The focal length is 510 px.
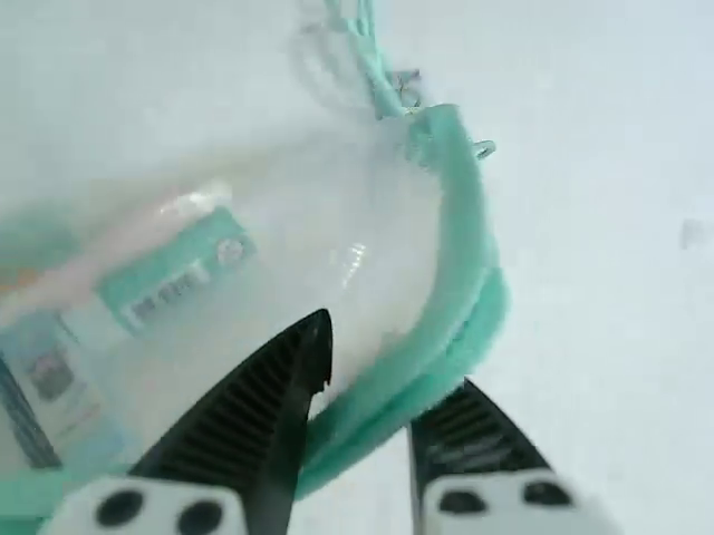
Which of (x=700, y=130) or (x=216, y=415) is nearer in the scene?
(x=216, y=415)

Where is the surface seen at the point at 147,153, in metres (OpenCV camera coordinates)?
(-0.095, -0.050, 0.238)

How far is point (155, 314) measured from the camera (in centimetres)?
22.2

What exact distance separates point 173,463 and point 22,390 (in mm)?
160

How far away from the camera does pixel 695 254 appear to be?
0.849ft

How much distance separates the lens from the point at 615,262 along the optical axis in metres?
0.25

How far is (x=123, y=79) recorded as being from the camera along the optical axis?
24.6 centimetres

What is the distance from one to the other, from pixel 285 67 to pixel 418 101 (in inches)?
2.79

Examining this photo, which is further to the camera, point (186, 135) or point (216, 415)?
point (186, 135)

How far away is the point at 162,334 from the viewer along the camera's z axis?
22.0 cm

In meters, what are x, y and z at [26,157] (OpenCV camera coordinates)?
(-0.148, -0.047, 0.232)

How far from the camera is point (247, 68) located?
255 mm

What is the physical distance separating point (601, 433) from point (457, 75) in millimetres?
189

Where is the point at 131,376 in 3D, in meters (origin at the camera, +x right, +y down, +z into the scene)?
(-0.092, 0.049, 0.214)

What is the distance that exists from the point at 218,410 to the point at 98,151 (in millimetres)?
183

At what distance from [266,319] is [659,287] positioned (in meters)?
0.19

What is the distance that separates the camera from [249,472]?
0.08 metres

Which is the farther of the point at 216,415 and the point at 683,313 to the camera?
the point at 683,313

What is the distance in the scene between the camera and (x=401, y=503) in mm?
211

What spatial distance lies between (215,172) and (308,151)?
0.150 ft

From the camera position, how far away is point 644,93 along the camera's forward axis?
28.0 cm
